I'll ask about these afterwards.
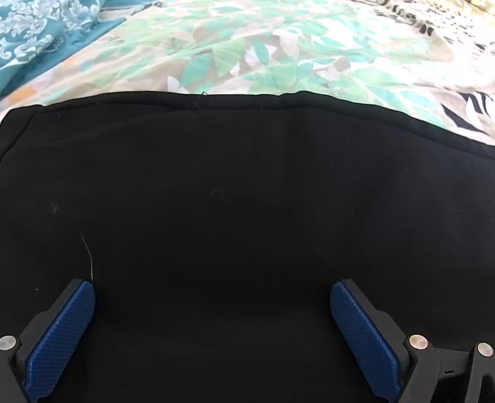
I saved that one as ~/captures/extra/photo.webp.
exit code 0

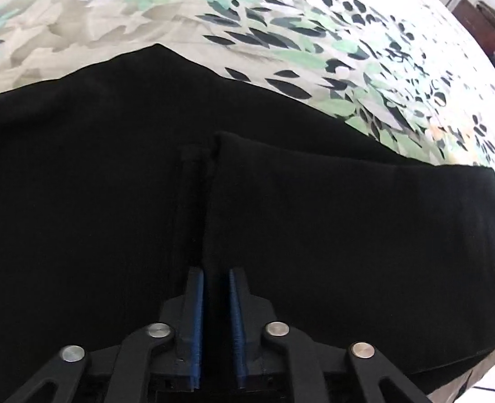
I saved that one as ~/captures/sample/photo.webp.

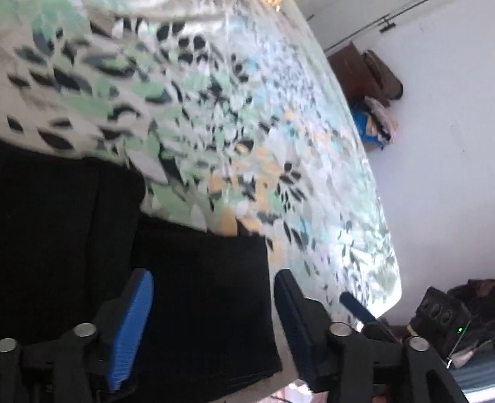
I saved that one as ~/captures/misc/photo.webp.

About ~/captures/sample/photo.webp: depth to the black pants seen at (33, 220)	11.3 cm.
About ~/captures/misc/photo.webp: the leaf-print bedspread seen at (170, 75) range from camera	37.1 cm.
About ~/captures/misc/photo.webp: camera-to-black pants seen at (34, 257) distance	15.9 cm.
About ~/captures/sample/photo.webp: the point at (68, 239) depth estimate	11.7 cm.
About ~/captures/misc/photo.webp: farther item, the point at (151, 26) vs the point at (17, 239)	The point at (151, 26).
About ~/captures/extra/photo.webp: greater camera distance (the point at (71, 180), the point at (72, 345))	The point at (71, 180).
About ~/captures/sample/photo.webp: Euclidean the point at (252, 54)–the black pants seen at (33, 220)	23.0 cm.
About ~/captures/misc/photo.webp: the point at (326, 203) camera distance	58.4 cm.
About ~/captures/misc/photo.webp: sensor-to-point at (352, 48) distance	187.8 cm.
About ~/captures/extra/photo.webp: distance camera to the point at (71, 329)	7.4 cm.
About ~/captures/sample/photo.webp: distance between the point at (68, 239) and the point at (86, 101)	8.7 cm.
